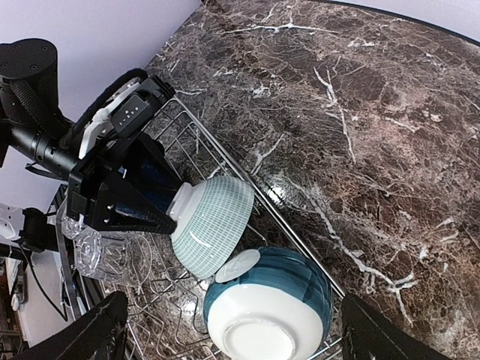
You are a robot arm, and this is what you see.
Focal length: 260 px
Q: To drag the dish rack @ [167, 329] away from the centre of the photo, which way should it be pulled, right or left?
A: Left
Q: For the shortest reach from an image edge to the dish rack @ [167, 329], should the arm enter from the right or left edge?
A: Left
